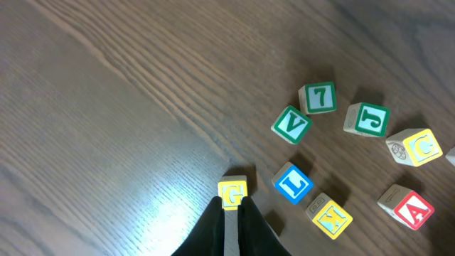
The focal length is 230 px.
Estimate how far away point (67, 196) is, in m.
0.289
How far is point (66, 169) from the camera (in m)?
0.290
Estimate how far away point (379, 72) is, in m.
0.262
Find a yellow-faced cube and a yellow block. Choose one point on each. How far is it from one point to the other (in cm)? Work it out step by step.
Yellow-faced cube: pixel (232, 190), depth ≈ 24.2 cm
Yellow block: pixel (422, 148), depth ≈ 22.7 cm
Difference in the image plane ≈ 19.4 cm
Depth difference = 24.2 - 22.7 = 1.5 cm
Straight-line distance = √(difference in the image plane² + depth difference²) = √(19.4² + 1.5²) = 19.5 cm
